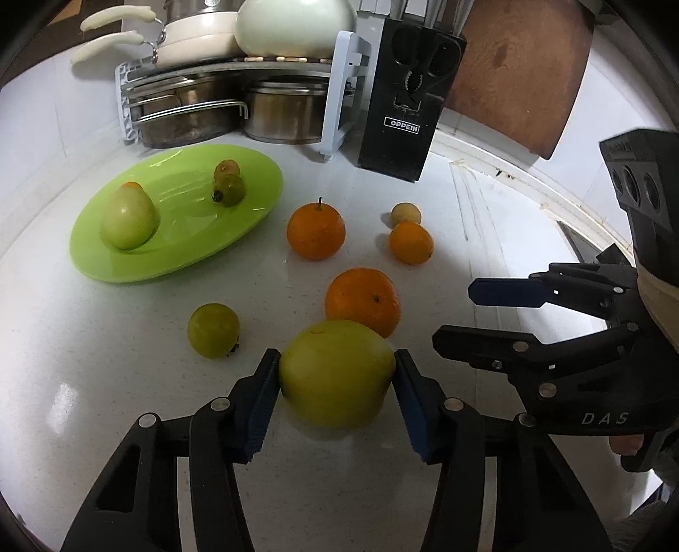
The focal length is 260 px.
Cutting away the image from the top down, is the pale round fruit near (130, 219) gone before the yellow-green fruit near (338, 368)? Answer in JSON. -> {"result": "yes"}
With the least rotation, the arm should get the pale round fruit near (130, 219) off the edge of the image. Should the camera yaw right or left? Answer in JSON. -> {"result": "right"}
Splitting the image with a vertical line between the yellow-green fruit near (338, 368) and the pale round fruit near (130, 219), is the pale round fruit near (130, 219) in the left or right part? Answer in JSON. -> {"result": "left"}
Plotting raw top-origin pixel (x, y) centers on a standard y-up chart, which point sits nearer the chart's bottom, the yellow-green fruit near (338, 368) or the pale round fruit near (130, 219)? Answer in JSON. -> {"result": "the pale round fruit"}
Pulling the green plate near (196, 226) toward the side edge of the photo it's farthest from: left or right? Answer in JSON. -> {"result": "right"}
